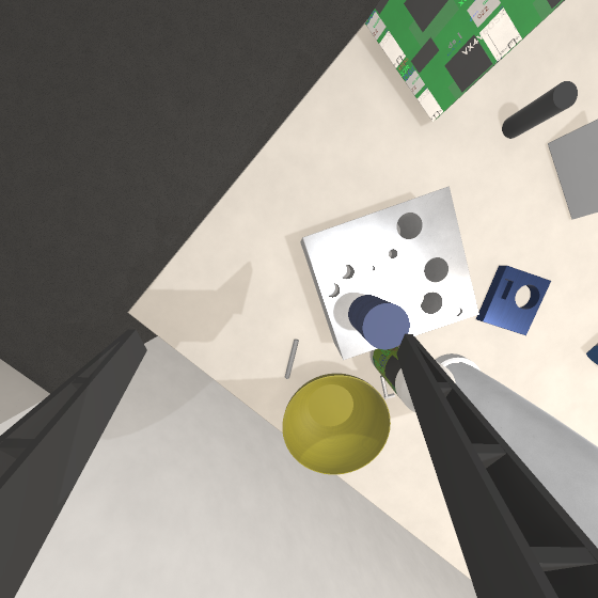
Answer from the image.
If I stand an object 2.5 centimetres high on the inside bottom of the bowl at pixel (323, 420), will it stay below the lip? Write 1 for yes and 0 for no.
1

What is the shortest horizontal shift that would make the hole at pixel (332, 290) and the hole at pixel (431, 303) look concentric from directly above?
13.5 centimetres

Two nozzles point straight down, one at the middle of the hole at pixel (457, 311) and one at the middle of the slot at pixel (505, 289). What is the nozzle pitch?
11.8 centimetres

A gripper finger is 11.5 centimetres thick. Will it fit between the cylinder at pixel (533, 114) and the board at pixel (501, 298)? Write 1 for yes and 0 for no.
1

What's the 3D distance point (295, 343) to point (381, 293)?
16.0 centimetres

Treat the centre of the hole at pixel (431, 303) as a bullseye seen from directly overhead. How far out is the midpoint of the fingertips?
19.9 centimetres

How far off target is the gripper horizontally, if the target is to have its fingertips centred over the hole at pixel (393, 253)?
14.7 centimetres

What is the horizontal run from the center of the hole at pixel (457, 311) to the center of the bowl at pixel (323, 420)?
24.0 centimetres

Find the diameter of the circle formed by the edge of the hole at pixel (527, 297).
4.0 centimetres

